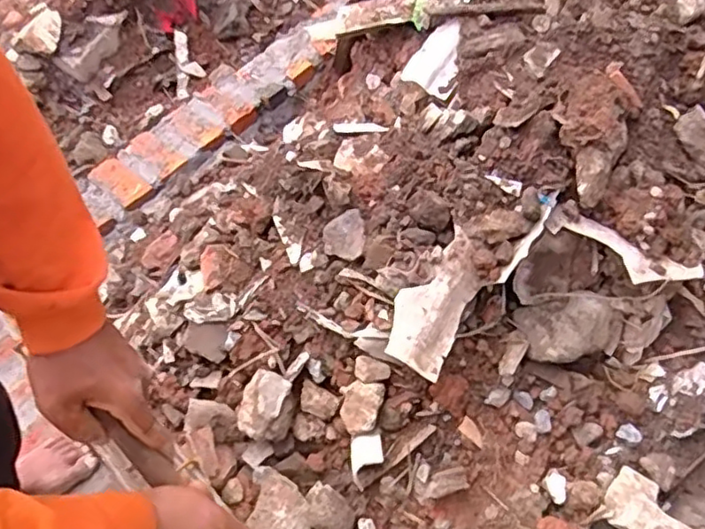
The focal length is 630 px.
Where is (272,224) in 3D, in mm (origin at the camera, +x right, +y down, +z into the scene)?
(-128, -64, 1030)

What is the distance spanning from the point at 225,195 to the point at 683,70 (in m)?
0.803

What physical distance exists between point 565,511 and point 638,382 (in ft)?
0.802

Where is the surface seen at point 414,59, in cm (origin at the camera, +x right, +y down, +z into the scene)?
(11.0, -36.3, 111.4)

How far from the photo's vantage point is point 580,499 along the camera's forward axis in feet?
3.027

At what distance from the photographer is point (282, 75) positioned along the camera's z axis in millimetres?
1607

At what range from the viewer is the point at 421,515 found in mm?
957

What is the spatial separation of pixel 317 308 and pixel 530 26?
1.962 ft

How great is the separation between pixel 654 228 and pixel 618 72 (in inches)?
10.13

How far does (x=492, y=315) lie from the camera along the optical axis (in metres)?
0.974

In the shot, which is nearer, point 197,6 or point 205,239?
point 205,239

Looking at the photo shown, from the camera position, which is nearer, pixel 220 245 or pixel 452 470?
pixel 452 470

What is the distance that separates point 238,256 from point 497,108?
1.620 ft

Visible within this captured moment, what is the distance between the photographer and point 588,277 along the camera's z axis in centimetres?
102.3

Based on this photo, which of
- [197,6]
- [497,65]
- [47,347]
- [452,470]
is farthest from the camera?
[197,6]

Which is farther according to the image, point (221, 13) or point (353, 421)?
point (221, 13)

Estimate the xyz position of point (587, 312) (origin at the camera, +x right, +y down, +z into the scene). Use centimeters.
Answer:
(37.3, 7.6, 97.5)

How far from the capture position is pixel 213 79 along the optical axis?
1.678 metres

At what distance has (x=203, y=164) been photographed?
1.460 meters

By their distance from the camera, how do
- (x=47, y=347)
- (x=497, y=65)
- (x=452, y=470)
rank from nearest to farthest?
1. (x=47, y=347)
2. (x=452, y=470)
3. (x=497, y=65)

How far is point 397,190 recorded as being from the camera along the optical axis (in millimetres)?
978

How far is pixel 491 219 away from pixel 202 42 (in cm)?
121.9

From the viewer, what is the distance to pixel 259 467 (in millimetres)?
1025
